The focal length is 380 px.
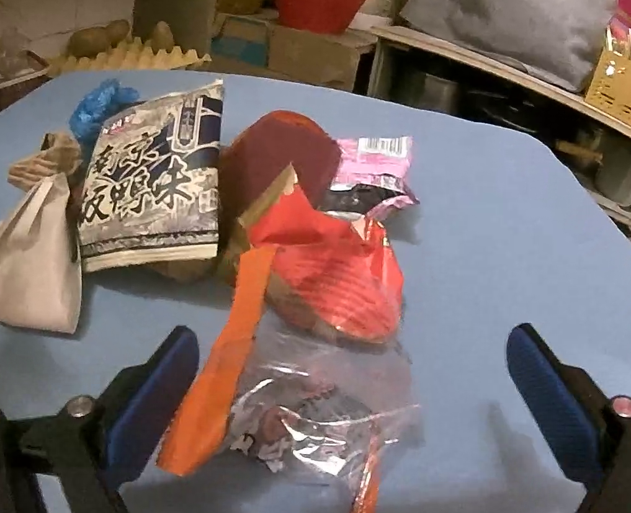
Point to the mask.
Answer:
(23, 267)

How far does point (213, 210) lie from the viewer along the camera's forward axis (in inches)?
6.44

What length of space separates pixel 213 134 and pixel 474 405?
0.183m

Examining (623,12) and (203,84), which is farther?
(623,12)

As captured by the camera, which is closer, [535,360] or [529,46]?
[535,360]

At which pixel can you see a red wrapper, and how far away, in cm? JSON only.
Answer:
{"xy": [337, 274], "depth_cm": 17.6}

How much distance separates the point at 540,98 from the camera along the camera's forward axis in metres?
0.748

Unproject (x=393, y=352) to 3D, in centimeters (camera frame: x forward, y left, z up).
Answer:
(18.1, -3.8, -4.8)

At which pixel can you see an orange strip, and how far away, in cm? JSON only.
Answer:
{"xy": [231, 356], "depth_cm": 11.0}

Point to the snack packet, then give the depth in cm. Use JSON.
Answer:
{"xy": [151, 193], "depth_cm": 16.6}

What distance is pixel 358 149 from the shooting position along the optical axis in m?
0.246

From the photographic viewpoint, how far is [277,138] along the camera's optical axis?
232 millimetres

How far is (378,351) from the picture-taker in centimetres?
18.0

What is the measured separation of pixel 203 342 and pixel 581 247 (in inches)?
12.12

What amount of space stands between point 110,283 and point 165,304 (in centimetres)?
3.5

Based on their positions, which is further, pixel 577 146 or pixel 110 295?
pixel 577 146

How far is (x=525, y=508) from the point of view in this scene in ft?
0.391

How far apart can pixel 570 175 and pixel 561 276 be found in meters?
0.244

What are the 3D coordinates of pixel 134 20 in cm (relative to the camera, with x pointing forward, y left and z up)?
(75.1, 47.9, 57.6)

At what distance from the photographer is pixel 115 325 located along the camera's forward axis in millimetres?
166

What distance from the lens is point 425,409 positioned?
0.519 ft
